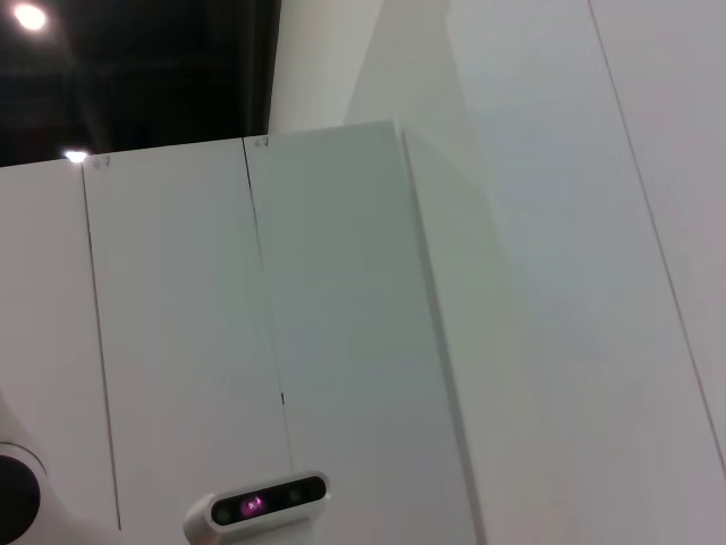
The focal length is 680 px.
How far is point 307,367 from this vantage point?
138.8 cm

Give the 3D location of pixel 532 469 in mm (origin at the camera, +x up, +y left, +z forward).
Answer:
(-308, -257, 1094)

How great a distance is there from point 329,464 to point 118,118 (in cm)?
307.3

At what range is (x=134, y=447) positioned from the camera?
1.317m

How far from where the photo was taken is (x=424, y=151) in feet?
4.552

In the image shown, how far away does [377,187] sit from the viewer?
1.505 metres

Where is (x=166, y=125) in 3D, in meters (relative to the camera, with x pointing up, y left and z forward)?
(0.841, 1.148, 3.883)

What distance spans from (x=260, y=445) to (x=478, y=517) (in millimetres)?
442

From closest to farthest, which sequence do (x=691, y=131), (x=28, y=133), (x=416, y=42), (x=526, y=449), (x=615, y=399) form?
(x=691, y=131)
(x=615, y=399)
(x=526, y=449)
(x=416, y=42)
(x=28, y=133)

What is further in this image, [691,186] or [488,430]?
[488,430]

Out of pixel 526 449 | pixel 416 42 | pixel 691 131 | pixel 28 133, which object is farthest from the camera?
pixel 28 133

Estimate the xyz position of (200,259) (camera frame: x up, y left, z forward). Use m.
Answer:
(0.032, 0.352, 1.422)

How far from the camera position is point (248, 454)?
4.372 ft

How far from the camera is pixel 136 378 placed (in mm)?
1349

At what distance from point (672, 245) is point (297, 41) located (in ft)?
6.498

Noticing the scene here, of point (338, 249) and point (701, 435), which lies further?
point (338, 249)

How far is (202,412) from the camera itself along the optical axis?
4.411ft

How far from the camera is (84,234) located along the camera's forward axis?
1412 mm

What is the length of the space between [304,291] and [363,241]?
168 millimetres

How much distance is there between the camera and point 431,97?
51.66 inches

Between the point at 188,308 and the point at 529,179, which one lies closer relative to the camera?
the point at 529,179

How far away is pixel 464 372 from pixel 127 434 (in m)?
0.657

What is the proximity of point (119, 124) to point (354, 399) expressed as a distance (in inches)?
119.16
